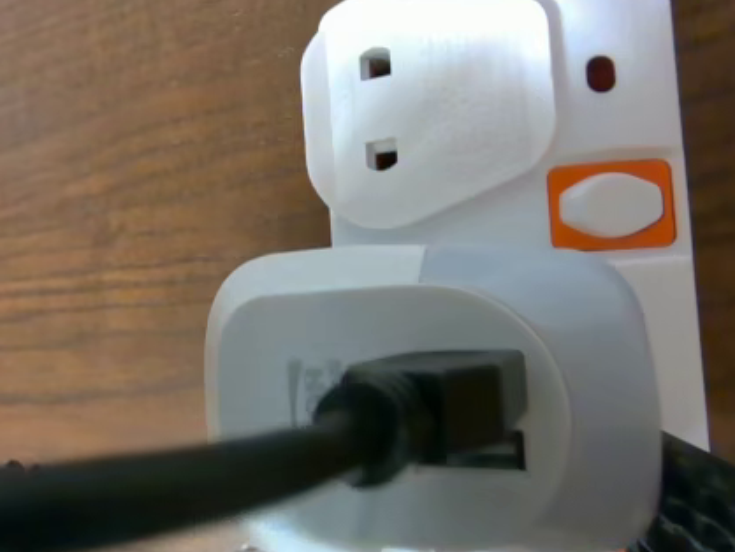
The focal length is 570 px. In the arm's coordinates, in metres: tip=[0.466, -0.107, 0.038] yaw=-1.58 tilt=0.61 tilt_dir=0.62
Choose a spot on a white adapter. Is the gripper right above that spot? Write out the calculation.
White adapter: pixel (319, 310)
Where the gripper would land: (299, 498)
Gap right in the picture: about 0.008 m
Gap up in the picture: about 0.031 m
Picture right, in the arm's axes = (cos(yaw), sin(yaw)) = (cos(-1.58), sin(-1.58)) = (-0.009, -1.000)
Picture up, in the arm's axes = (-sin(yaw), cos(yaw)) = (1.000, -0.009)
Move = gap right * picture right + gap up * picture up = 0.008 * (-0.009, -1.000) + 0.031 * (1.000, -0.009) = (0.031, -0.008) m
Goal = tip + move = (0.466, -0.107) + (0.031, -0.008) = (0.497, -0.115) m
Length of the move = sqrt(0.031^2 + (-0.008)^2) = 0.032 m
Lined up (within 0.02 m)? 0.032 >= 0.02, so no
